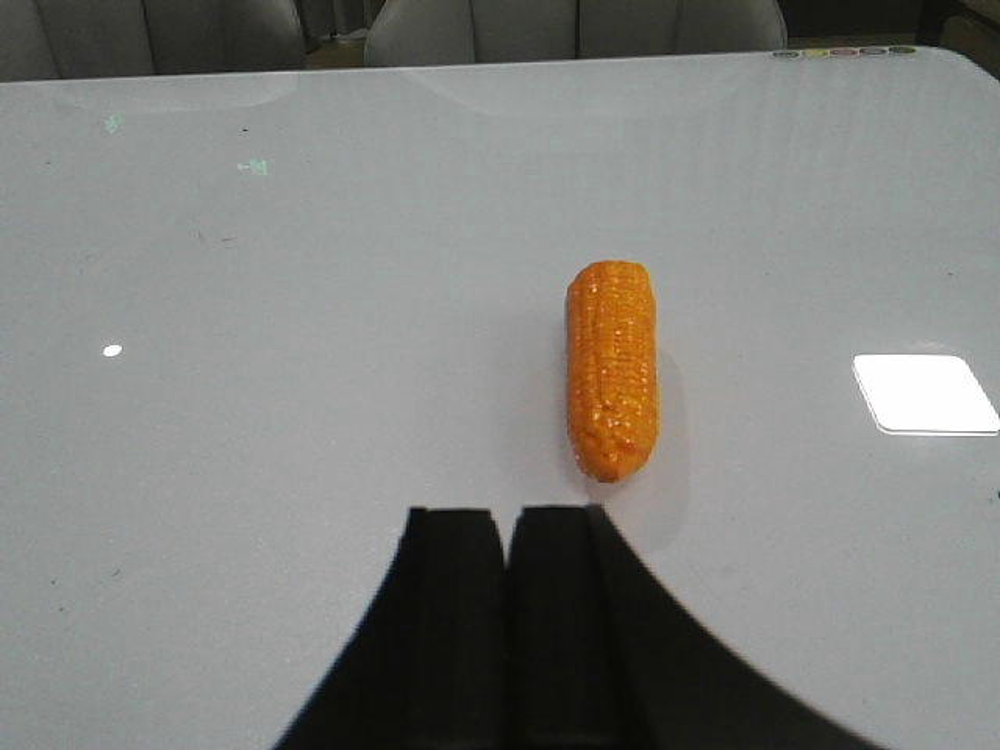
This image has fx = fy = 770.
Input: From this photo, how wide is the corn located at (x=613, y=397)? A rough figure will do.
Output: 4 centimeters
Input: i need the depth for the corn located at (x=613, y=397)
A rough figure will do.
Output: Roughly 31 centimeters from the viewpoint.
